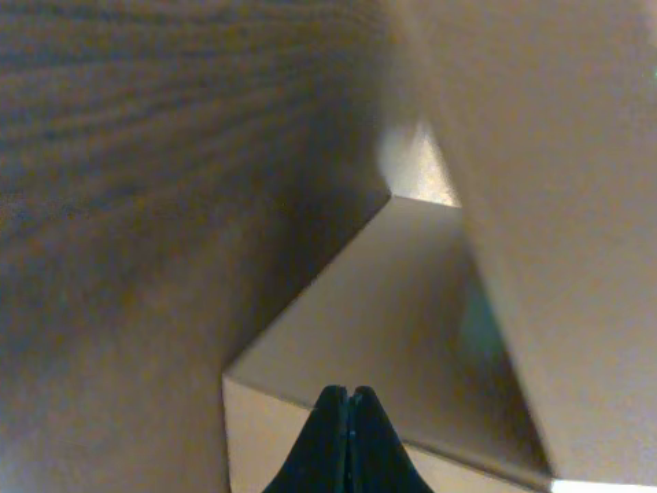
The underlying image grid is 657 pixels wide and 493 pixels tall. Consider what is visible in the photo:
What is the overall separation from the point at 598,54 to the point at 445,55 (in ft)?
0.078

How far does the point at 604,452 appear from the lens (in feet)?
0.310

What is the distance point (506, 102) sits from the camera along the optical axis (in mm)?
74

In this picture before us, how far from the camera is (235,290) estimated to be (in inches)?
5.45

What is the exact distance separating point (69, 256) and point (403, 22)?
7.3 centimetres

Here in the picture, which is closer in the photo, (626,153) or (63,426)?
(626,153)

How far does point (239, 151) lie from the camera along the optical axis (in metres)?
0.125

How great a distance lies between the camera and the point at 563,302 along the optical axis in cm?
8.5

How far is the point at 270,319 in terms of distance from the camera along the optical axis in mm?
166

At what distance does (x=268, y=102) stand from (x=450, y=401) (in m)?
0.103

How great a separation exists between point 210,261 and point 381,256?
108mm

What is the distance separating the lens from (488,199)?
8.3cm

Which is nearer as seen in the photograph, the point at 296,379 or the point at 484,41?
the point at 484,41

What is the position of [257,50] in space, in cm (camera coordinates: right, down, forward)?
(-1.9, -5.3, 12.3)

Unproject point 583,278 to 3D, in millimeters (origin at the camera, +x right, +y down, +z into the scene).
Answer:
(48, 6, 81)

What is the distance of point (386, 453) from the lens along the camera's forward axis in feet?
0.209

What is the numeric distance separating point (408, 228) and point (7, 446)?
0.656 feet

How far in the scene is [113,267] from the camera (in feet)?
0.305

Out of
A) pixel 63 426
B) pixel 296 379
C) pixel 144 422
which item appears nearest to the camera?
pixel 63 426

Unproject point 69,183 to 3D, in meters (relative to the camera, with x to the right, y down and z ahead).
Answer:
(-0.045, -0.011, 0.080)

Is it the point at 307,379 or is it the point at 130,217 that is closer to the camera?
the point at 130,217

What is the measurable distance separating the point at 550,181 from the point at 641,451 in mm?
63

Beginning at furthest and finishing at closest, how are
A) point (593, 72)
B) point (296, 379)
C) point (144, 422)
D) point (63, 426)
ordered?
point (296, 379) > point (144, 422) > point (63, 426) > point (593, 72)
